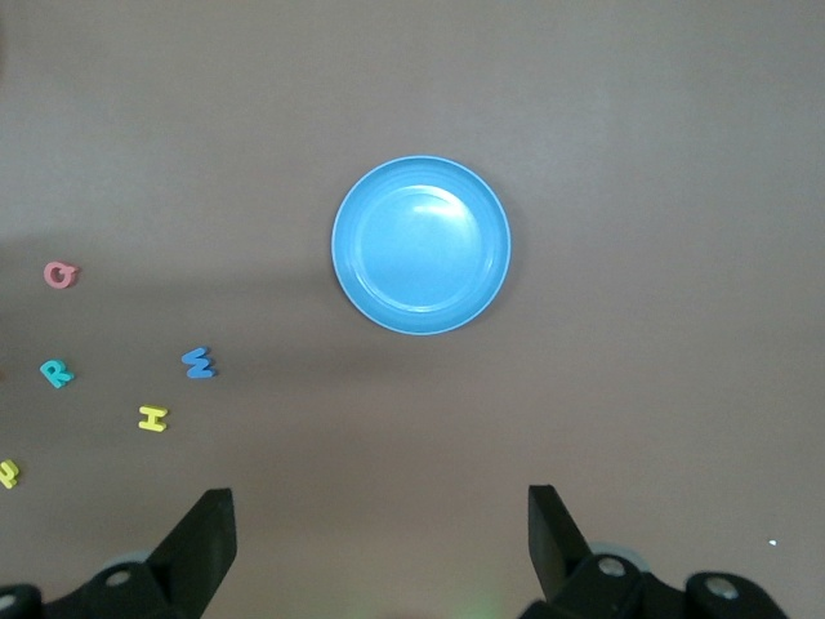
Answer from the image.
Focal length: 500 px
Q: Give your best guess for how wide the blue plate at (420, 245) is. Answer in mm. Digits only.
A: 200
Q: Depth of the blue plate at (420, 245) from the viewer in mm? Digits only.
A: 569
